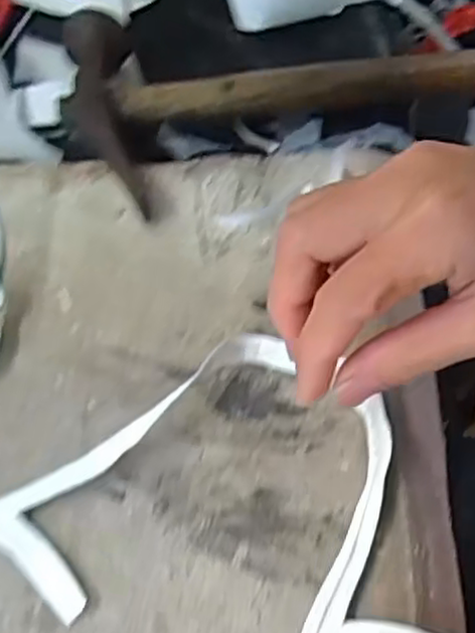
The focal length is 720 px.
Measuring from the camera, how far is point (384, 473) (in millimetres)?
259

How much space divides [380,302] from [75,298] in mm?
152

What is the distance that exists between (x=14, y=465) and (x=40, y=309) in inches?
2.80

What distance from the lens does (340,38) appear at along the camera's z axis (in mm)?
423

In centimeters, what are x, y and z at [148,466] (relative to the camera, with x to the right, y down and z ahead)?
(-3.4, 5.9, 27.4)

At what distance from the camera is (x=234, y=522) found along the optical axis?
259 mm

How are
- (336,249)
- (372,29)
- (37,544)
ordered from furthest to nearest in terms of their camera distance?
(372,29), (37,544), (336,249)

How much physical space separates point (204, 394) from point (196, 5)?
26.0 centimetres

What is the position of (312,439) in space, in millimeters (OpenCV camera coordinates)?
(29, 49, 275)

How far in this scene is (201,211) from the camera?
33.3 centimetres

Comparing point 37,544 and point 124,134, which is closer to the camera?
point 37,544

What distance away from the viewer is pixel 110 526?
263 mm

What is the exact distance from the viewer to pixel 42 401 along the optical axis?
11.56 inches

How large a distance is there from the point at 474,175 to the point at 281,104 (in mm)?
181

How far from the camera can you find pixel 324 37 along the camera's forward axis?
42.2cm

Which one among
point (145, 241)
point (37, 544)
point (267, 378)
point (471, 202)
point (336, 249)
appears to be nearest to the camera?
point (471, 202)

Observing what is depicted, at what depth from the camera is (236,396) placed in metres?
0.285

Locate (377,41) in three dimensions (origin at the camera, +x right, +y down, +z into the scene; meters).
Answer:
(0.080, -0.153, 0.427)

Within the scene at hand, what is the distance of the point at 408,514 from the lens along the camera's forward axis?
257mm

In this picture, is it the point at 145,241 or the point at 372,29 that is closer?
the point at 145,241

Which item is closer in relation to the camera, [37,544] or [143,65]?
[37,544]

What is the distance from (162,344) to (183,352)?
0.010 meters

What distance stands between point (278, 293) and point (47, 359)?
11.4 cm
